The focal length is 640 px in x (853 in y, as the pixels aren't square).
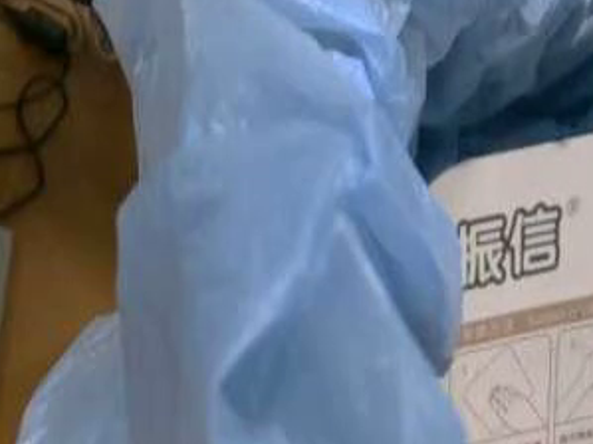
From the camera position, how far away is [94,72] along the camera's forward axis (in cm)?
139.3

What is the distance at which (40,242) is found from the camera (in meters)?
1.12

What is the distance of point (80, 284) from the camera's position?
3.670ft

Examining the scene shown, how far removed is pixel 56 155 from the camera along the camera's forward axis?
123.7cm

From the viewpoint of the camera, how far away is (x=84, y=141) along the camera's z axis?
128.4 cm

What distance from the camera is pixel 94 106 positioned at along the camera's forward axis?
4.410 ft

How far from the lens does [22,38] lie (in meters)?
1.35

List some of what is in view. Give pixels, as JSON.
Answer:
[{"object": "crinkly light-blue bag", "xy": [278, 302]}]
